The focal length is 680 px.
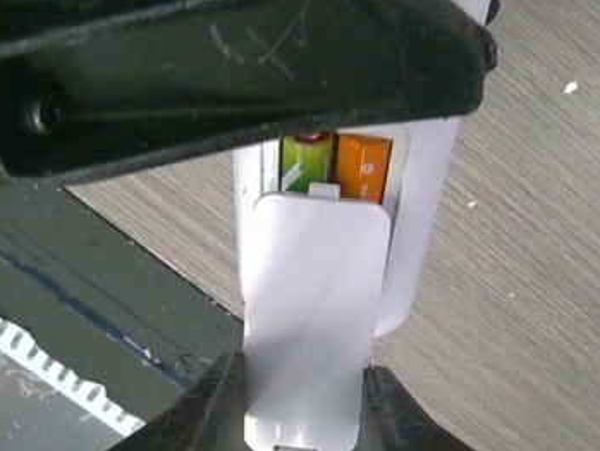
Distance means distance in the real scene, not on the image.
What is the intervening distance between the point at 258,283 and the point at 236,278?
0.206m

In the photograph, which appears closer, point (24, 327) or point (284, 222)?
point (284, 222)

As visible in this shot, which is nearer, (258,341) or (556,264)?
(258,341)

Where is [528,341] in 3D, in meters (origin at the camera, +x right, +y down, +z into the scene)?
(0.111, 0.056, 0.319)

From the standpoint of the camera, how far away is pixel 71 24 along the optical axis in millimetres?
102

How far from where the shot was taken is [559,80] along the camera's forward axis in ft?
0.873

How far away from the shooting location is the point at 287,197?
132 mm

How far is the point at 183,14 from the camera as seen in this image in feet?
0.333

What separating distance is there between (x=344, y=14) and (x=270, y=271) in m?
0.057

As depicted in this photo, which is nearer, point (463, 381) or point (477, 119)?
point (477, 119)

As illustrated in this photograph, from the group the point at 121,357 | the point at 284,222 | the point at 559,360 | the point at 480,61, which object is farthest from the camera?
the point at 121,357

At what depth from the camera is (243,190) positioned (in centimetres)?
13.8

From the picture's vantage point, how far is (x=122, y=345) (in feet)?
1.251

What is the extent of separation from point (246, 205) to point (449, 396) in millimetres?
242

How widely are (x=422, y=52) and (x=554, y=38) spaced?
0.184 meters

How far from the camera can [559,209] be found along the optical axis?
288 millimetres

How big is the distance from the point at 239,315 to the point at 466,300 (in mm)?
117

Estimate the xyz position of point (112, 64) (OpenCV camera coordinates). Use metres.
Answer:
(-0.030, -0.026, 0.112)

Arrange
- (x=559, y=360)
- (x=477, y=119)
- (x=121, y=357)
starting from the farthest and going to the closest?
(x=121, y=357) > (x=559, y=360) > (x=477, y=119)

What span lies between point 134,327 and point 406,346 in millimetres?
151

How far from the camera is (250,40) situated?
0.342 ft

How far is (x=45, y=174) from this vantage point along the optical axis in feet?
0.377

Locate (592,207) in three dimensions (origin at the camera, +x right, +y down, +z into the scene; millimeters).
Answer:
(124, -7, 284)
